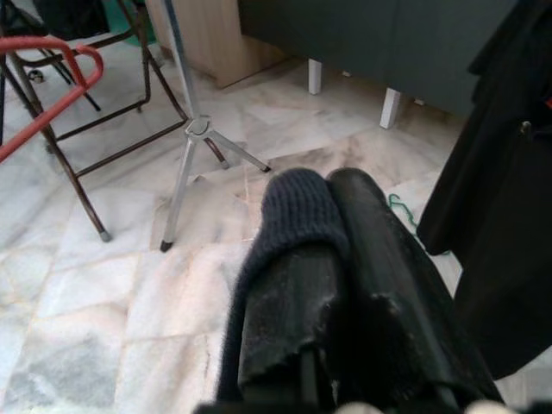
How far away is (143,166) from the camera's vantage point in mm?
1257

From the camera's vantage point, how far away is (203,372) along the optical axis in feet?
2.495

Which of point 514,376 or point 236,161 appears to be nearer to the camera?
point 514,376

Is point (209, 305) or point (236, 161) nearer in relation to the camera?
point (209, 305)

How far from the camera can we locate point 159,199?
3.725 ft

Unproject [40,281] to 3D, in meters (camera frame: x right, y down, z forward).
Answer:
(-0.645, 0.217, 0.947)

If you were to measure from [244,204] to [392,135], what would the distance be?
1.996 ft

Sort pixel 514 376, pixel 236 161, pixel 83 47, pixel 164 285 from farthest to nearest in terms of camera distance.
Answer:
pixel 236 161, pixel 164 285, pixel 514 376, pixel 83 47

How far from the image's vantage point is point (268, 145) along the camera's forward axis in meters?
1.294

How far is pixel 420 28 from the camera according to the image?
3.144ft

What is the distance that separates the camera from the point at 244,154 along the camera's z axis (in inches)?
42.33

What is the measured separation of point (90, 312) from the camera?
0.875m

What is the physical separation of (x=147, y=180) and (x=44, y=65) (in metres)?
0.435

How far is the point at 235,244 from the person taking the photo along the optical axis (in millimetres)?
989

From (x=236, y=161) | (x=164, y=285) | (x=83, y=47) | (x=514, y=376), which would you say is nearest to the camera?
(x=83, y=47)

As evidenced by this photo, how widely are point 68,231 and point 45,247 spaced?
7.3 centimetres

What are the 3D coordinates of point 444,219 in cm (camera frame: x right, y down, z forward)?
(31.3, 3.3, 65.6)

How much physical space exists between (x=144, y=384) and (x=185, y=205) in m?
0.522

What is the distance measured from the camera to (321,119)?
1.384m

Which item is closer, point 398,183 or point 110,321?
point 110,321

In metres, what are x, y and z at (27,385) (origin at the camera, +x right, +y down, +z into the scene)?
(-0.550, 0.405, 0.768)

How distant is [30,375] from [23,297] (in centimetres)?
22.6

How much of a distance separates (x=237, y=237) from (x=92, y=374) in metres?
0.470
